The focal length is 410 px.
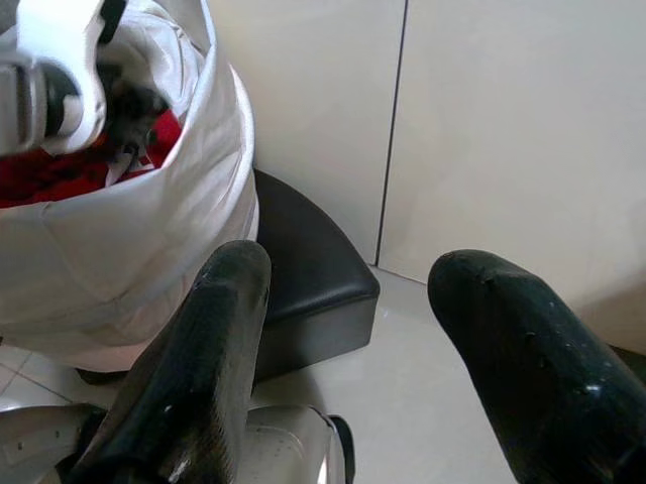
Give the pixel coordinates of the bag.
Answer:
(122, 232)

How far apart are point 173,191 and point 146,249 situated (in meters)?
0.055

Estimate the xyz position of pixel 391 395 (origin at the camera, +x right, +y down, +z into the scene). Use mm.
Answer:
(121, 282, 738)

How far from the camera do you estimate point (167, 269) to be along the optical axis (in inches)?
13.30

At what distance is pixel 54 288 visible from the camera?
29.2cm

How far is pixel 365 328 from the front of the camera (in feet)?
2.222

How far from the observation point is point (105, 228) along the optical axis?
271 millimetres

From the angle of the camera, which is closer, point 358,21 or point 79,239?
point 79,239

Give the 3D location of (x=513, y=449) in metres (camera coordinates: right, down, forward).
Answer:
(0.035, 0.038, 0.075)

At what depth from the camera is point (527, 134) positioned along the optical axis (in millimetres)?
403

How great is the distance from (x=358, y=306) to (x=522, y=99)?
324mm

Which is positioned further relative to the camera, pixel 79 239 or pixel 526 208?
pixel 526 208

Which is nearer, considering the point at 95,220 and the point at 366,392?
the point at 95,220

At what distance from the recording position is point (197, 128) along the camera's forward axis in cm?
28.5

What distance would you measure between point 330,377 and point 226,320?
0.739 m

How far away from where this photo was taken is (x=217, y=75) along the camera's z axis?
1.011ft

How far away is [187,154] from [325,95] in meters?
0.235

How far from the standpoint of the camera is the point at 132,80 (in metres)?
0.366
